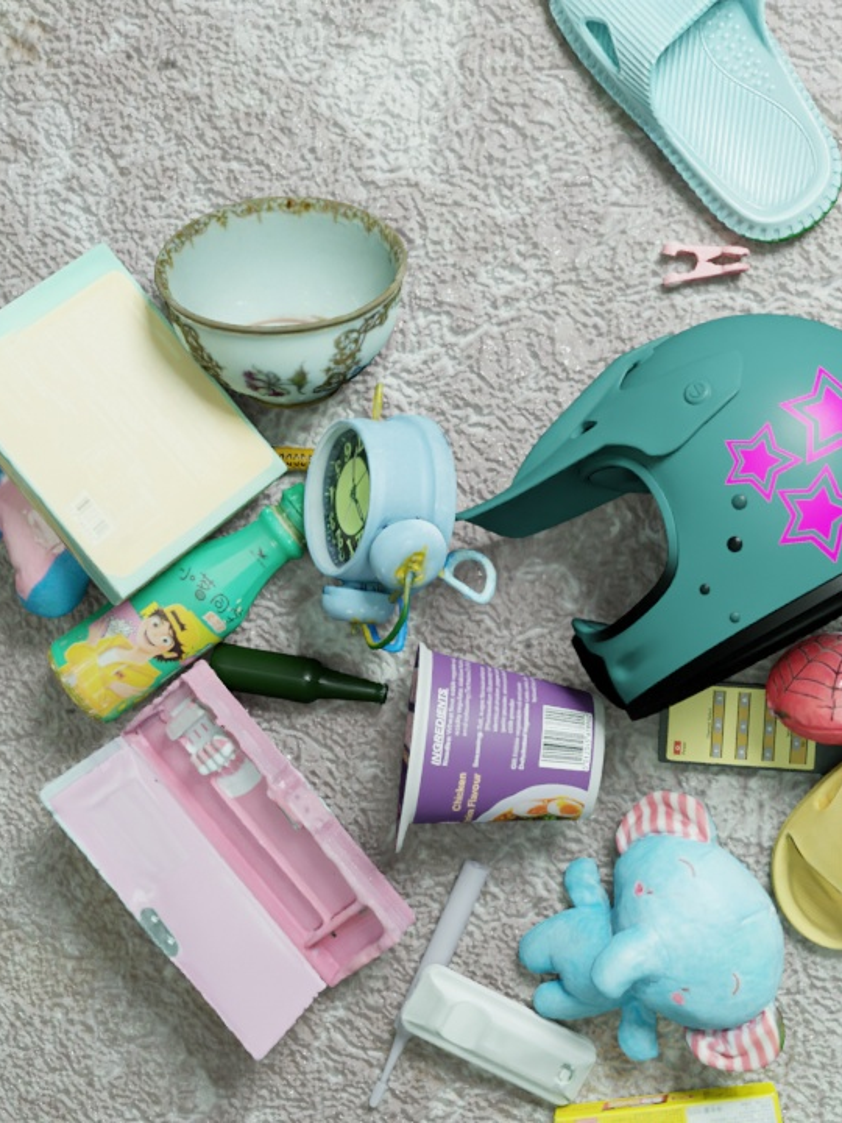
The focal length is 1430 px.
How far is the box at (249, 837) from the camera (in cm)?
94.8
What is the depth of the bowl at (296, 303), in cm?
93.4
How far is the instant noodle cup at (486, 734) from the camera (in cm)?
93.4
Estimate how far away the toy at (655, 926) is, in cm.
93.1
